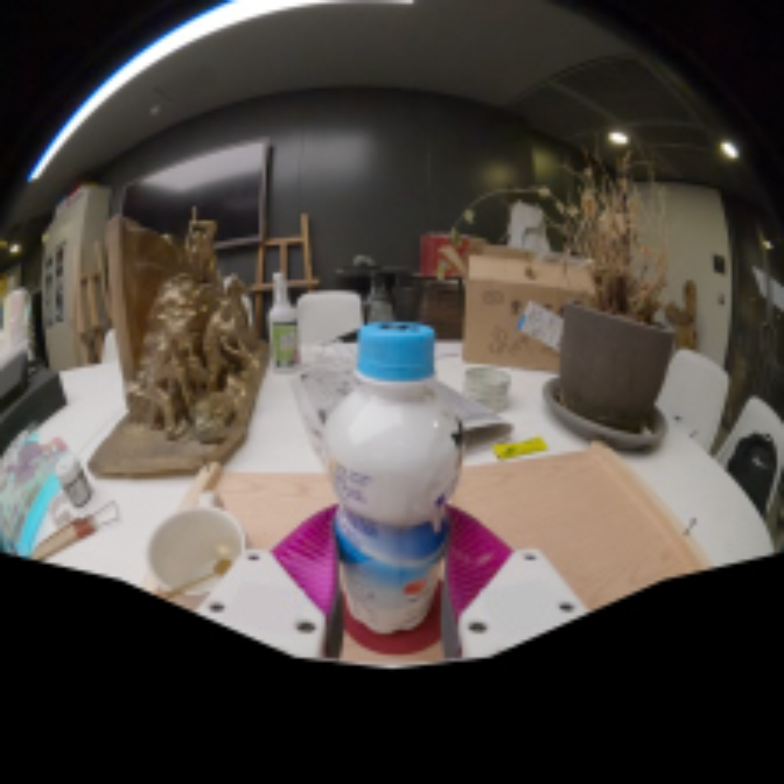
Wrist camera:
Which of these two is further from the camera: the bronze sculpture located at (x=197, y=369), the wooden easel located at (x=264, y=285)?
the wooden easel

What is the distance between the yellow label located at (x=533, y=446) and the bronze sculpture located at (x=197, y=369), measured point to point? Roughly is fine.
519 millimetres

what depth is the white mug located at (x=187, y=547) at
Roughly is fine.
181 millimetres

